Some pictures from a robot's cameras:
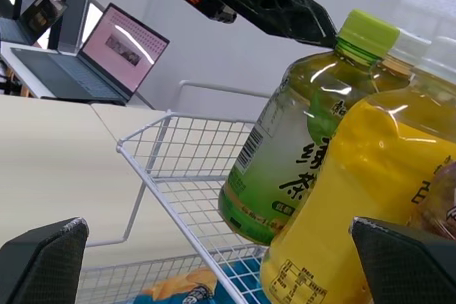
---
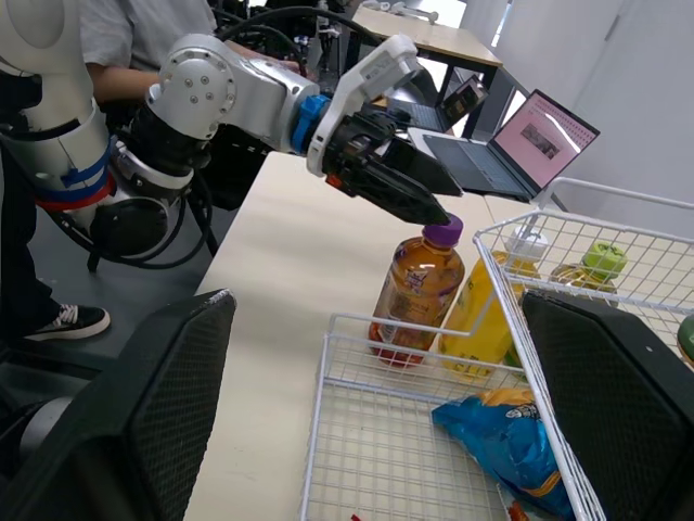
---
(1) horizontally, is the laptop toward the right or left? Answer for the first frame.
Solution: left
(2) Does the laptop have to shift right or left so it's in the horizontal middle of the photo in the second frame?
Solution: left
